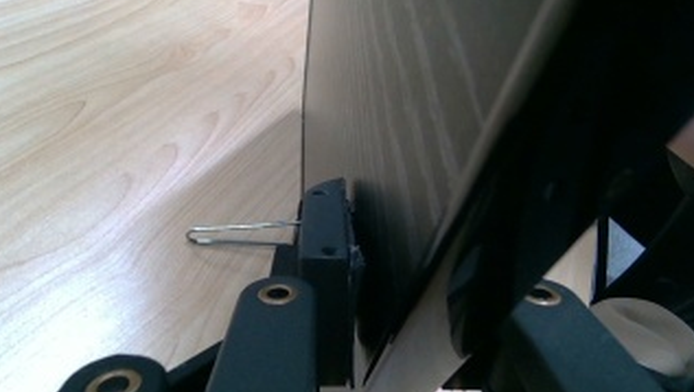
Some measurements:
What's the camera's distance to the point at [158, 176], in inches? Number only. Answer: 12.1
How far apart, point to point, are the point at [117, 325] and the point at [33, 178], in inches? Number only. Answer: 4.0
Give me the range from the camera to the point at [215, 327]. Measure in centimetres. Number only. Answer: 26.5
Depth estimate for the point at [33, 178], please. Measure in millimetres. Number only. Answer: 269
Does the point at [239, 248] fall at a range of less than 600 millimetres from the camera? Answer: Yes.
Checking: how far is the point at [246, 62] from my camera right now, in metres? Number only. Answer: 0.415
